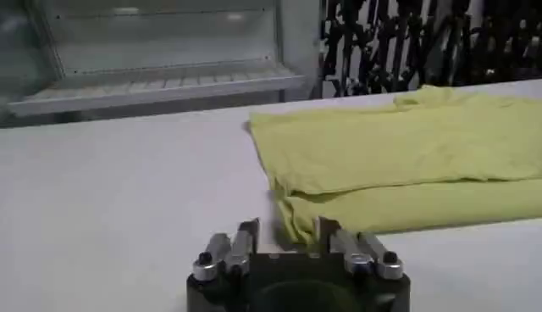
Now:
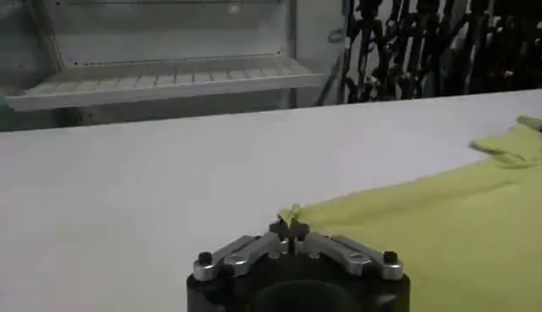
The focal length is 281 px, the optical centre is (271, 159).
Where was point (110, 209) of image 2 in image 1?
[70, 185]
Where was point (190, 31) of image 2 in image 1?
[181, 39]
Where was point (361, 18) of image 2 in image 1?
[343, 22]
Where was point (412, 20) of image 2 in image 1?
[393, 23]
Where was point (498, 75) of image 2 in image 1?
[481, 73]
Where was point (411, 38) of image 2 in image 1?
[393, 40]
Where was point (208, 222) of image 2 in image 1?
[146, 193]
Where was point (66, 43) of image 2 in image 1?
[66, 53]
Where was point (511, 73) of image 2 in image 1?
[493, 71]
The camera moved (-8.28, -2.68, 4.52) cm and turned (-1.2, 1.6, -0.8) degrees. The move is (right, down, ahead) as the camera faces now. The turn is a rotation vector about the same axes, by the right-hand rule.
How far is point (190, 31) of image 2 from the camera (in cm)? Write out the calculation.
Same point in image 1: (181, 39)
Lens distortion: small
With the camera's turn undone = (181, 39) rotated by (1.2, -1.6, 0.8) degrees = (173, 29)
Parallax in x = 173 - 190 = -17 px
Pixels from centre = 173 - 271 = -98 px
Depth = (focal length × move right - pixels from centre × move ahead) / parallax = (281 × (-8.28) - (-98) × 4.52) / (-17) = (-2326.68 - (-442.96)) / (-17) = -1883.72 / (-17) = 110.8 cm
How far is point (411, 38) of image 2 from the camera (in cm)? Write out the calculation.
Same point in image 1: (393, 40)
Lens distortion: small
With the camera's turn undone = (393, 40) rotated by (1.2, -1.6, 0.8) degrees = (387, 36)
Parallax in x = 387 - 411 = -24 px
Pixels from centre = 387 - 271 = 116 px
Depth = (focal length × move right - pixels from centre × move ahead) / parallax = (281 × (-8.28) - 116 × 4.52) / (-24) = (-2326.68 - 524.32) / (-24) = -2851 / (-24) = 118.8 cm
